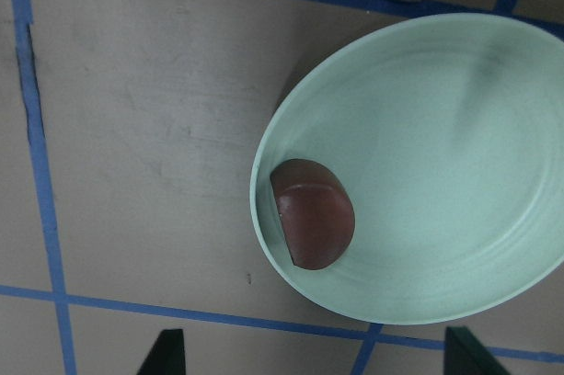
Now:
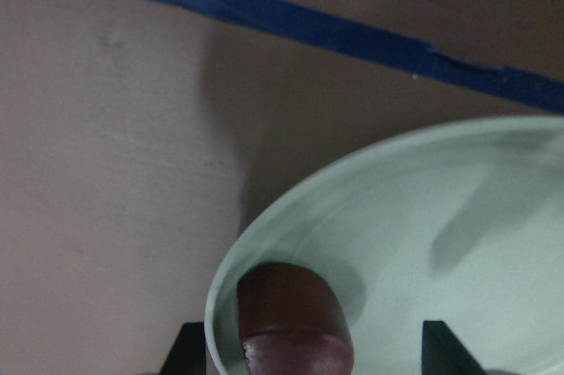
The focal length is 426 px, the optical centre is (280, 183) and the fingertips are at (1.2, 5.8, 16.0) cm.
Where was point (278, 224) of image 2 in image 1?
[292, 125]
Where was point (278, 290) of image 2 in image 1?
[297, 170]
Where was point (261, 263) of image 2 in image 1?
[285, 160]
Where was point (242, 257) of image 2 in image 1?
[271, 149]
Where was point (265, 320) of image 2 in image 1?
[291, 183]
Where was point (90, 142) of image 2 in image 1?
[169, 82]
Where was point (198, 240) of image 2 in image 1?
[240, 151]
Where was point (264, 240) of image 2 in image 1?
[285, 140]
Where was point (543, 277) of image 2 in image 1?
[485, 154]
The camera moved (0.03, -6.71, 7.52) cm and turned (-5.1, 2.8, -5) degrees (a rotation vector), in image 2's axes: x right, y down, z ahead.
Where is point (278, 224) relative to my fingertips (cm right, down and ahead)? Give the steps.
In image 1: (292, 125)
Lens distortion: small
Corrected for the turn = (292, 125) rotated by (5.1, -2.8, 5) degrees = (278, 86)
Disparity in y = 86 − 224 = -138 px
Pixels from centre = 86 − 183 = -97 px
Depth = (focal length × move down − pixels from centre × move ahead) ÷ disparity = (426 × (-6.71) − (-97) × 7.52) ÷ (-138) = (-2858.46 − (-729.44)) ÷ (-138) = -2129.02 ÷ (-138) = 15.4 cm
Right of the camera = (x − centre x) × depth ÷ focal length = (278 − 280) × 15.4 ÷ 426 = -0.1 cm
Down from the camera = (y − centre y) × depth ÷ focal length = (224 − 183) × 15.4 ÷ 426 = 1.5 cm
From the fingertips = (right, down, depth) − fingertips = (-0.1, 1.5, 15.4) − (1.2, 5.8, 16.0) = (-1.3, -4.3, -0.6) cm
Would the fingertips close on that exact spot? no
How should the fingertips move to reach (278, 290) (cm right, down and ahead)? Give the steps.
In image 1: (297, 170)
Lens distortion: small
Corrected for the turn = (297, 170) rotated by (5.1, -2.8, 5) degrees = (279, 133)
Disparity in y = 133 − 290 = -157 px
Pixels from centre = 133 − 183 = -50 px
Depth = (focal length × move down − pixels from centre × move ahead) ÷ disparity = (426 × (-6.71) − (-50) × 7.52) ÷ (-157) = (-2858.46 − (-376)) ÷ (-157) = -2482.46 ÷ (-157) = 15.8 cm
Right of the camera = (x − centre x) × depth ÷ focal length = (278 − 280) × 15.8 ÷ 426 = -0.1 cm
Down from the camera = (y − centre y) × depth ÷ focal length = (290 − 183) × 15.8 ÷ 426 = 4.0 cm
From the fingertips = (right, down, depth) − fingertips = (-0.1, 4.0, 15.8) − (1.2, 5.8, 16.0) = (-1.3, -1.8, -0.2) cm
Would the fingertips close on that exact spot? no
